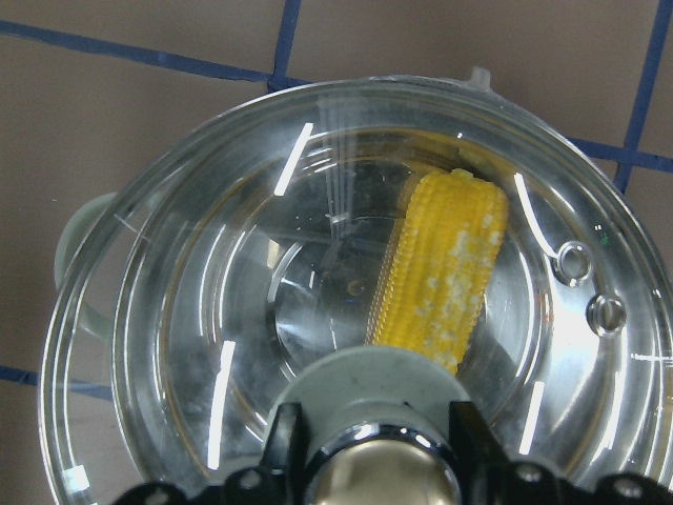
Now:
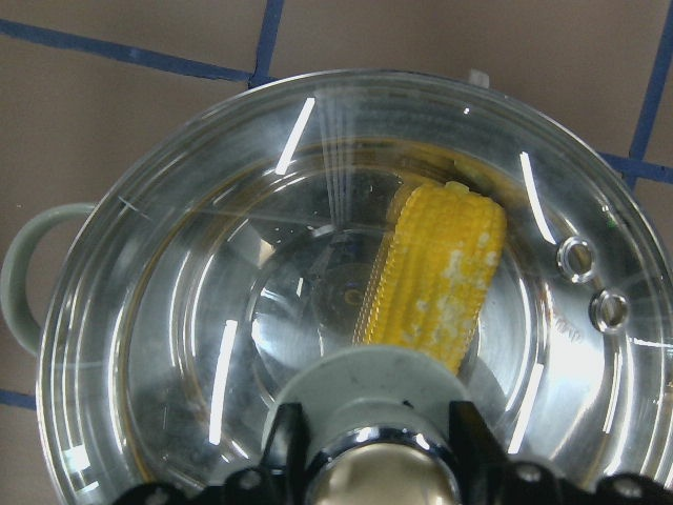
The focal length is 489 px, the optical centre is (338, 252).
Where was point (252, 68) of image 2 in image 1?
[271, 70]
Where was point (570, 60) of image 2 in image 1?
[567, 57]
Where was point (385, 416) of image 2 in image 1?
moved
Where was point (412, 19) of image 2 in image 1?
[419, 21]
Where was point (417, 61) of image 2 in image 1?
[425, 60]
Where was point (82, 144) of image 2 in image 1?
[113, 142]
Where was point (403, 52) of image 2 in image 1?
[411, 52]
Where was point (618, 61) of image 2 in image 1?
[612, 57]
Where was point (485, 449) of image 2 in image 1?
on the gripper
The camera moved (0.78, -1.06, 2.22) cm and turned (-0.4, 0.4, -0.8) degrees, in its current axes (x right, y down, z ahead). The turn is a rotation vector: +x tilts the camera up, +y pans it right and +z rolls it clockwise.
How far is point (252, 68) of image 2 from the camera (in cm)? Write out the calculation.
Match in image 1: (271, 70)
Lens distortion: small
Corrected for the turn = (271, 70) rotated by (0.4, -0.4, 0.8) degrees = (270, 65)
Parallax in x = 270 − 252 = 18 px
Pixels from centre = 270 − 338 = -68 px
Depth = (focal length × move right − pixels from centre × move ahead) ÷ parallax = (489 × 0.78 − (-68) × 2.22) ÷ 18 = (381.42 − (-150.96)) ÷ 18 = 532.38 ÷ 18 = 29.6 cm
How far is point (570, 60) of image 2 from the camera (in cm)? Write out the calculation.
Match in image 1: (567, 57)
Lens distortion: small
Corrected for the turn = (567, 57) rotated by (0.4, -0.4, 0.8) degrees = (566, 57)
Parallax in x = 566 − 570 = -4 px, too small to triangulate
Depth by eye ≈ 30.1 cm
